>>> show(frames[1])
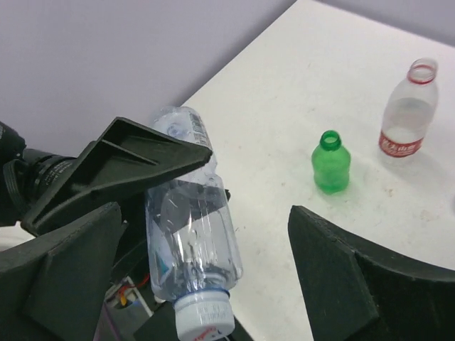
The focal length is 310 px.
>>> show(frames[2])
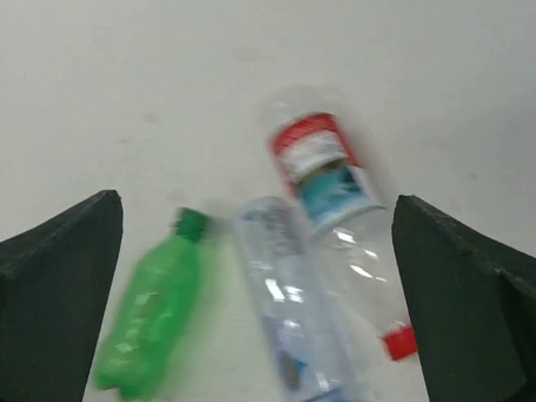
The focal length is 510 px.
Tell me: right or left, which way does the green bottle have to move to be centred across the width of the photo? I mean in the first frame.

left

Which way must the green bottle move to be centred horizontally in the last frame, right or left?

right

